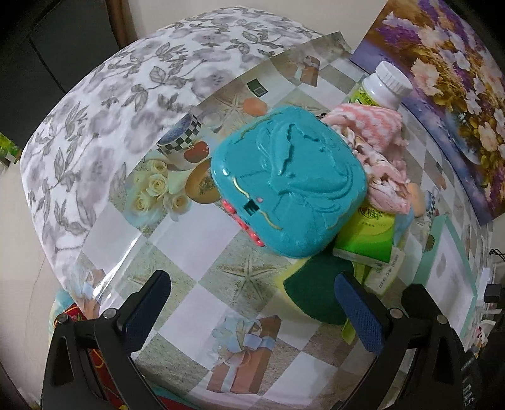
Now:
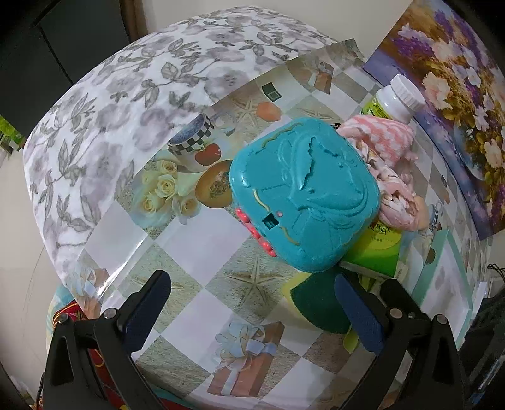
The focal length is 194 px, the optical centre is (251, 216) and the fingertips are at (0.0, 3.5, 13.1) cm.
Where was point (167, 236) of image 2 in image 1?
[160, 233]
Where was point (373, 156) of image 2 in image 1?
[360, 142]
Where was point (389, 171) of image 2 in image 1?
[377, 156]
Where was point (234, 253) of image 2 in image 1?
[226, 247]
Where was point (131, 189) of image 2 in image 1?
[124, 189]
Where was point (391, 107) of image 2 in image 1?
[378, 94]
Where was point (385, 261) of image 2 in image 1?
[379, 247]
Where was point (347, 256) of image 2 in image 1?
[338, 243]
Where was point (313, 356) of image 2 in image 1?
[313, 350]
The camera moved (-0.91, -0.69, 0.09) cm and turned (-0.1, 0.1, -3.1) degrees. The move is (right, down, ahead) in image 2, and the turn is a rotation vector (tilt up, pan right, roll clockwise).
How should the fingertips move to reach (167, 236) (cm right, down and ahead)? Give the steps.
Match in image 1: (160, 233)
Lens distortion: small
Without the rotation = (160, 233) rotated by (0.1, -0.1, 3.1) degrees = (159, 228)
Disparity in x = 159 - 167 = -8 px, too small to triangulate
Depth ~ 16.3 cm
Right of the camera ~ -7.6 cm
Down from the camera ~ 1.8 cm
From the fingertips = (right, down, depth) - fingertips = (-7.6, 1.8, 16.3) - (0.0, 3.5, 13.1) = (-7.6, -1.7, 3.2) cm
Would closing now pinch that exact spot? no
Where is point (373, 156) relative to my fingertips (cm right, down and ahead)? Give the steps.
Match in image 1: (360, 142)
Lens distortion: too large to triangulate
Depth ~ 14.0 cm
Right of the camera ~ 10.8 cm
Down from the camera ~ -5.4 cm
From the fingertips = (right, down, depth) - fingertips = (10.8, -5.4, 14.0) - (0.0, 3.5, 13.1) = (10.8, -8.9, 0.9) cm
Would closing now pinch that exact spot? no
